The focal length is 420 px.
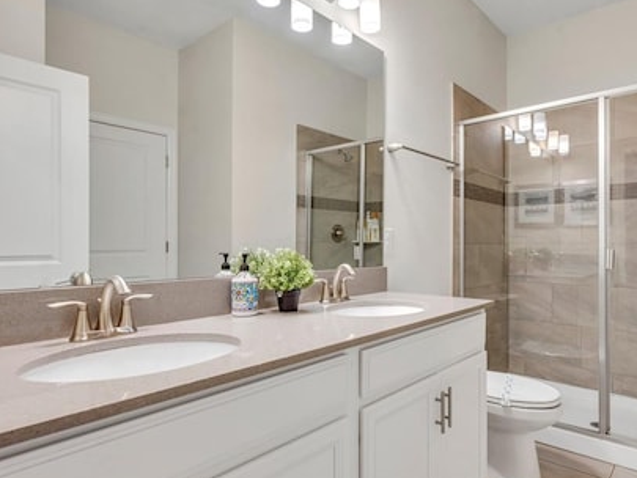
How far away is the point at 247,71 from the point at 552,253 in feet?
7.35

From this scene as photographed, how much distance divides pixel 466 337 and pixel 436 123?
1.37 meters

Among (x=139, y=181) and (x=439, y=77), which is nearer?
(x=139, y=181)

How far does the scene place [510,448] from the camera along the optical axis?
1.83 meters

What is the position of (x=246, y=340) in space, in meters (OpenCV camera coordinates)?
(-0.17, 0.25, 1.05)

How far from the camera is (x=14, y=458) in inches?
23.0

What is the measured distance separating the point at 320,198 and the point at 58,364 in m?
1.08

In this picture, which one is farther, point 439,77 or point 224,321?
point 439,77

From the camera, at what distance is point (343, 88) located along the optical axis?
189 cm

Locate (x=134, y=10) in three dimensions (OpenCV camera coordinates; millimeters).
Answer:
(-504, -638, 1257)

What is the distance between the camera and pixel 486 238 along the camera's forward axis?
8.98 ft

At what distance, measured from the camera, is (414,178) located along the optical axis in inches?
88.0

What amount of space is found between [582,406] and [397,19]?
241 cm

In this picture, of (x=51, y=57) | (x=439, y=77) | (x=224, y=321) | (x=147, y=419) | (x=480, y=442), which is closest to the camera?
(x=147, y=419)

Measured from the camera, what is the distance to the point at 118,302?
3.81 ft

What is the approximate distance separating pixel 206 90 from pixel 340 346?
0.91 m

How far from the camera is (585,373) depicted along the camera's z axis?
2.48 m

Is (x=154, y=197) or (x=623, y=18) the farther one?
(x=623, y=18)

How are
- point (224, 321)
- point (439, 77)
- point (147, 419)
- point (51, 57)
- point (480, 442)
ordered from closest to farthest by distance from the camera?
1. point (147, 419)
2. point (51, 57)
3. point (224, 321)
4. point (480, 442)
5. point (439, 77)

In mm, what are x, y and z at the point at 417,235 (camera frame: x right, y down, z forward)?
(544, -21, 2247)

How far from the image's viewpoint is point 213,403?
2.55 ft

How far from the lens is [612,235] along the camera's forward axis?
2268 mm

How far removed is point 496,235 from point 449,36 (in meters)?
1.31
